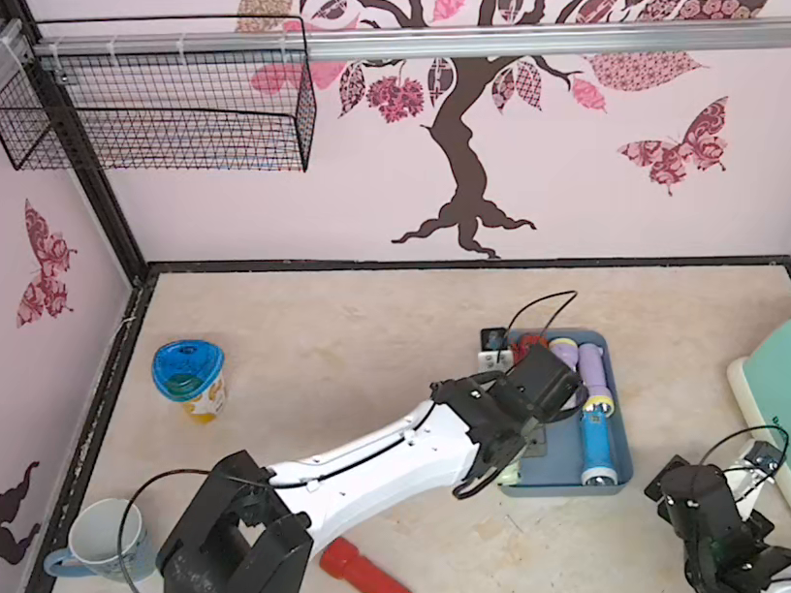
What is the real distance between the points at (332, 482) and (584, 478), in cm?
51.4
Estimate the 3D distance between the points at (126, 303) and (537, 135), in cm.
77.0
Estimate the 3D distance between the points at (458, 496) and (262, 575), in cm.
29.0
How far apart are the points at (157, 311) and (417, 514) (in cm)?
58.7
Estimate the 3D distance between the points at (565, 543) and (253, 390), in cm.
50.2
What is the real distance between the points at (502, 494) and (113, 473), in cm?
54.4
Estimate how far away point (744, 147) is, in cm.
113.5
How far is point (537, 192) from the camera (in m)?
1.19
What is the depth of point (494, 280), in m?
1.23
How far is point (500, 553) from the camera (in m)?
0.91
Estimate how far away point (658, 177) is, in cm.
117.6
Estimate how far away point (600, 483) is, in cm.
94.5
